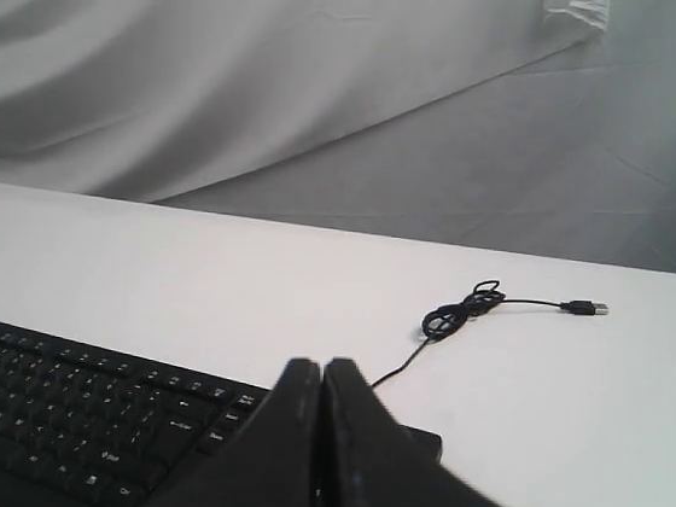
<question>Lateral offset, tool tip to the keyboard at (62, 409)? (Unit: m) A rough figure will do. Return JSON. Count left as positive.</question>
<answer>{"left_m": 0.17}</answer>
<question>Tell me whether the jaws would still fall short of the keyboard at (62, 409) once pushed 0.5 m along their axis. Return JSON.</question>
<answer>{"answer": false}</answer>
